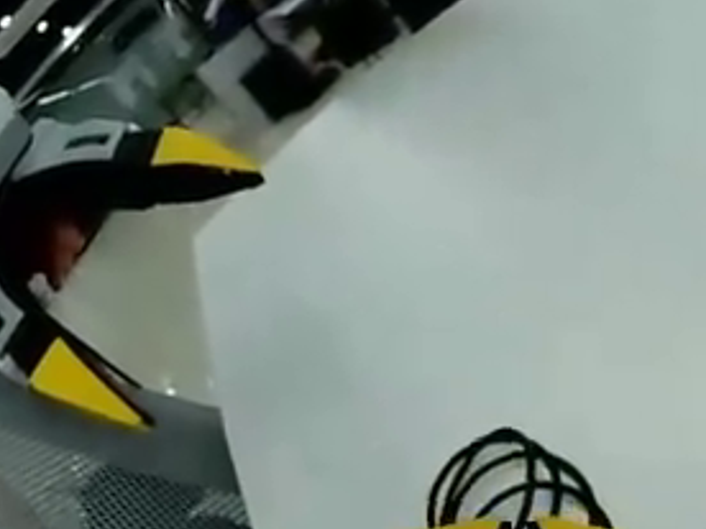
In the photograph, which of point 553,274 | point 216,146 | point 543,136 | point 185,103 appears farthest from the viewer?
point 185,103

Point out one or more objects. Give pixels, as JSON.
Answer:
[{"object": "rubber rings", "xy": [512, 474]}]

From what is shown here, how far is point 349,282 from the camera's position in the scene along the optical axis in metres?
0.275

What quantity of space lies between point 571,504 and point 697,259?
89mm

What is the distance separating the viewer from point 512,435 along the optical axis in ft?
0.507

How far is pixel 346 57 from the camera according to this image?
3.494m

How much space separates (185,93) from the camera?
4988mm

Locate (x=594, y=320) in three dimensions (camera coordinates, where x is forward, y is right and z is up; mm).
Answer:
(162, 77, -19)

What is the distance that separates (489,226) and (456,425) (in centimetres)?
9.5

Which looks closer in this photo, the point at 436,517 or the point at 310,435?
the point at 436,517

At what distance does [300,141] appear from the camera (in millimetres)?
496

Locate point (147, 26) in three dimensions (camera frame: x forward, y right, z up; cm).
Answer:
(469.8, -216.7, 221.1)

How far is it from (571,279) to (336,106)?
1.217 ft

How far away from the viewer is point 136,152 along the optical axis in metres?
0.218

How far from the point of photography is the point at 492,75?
33.8 cm

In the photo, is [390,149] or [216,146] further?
[390,149]

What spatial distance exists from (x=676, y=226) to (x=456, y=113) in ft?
0.633

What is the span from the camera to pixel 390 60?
50.5cm
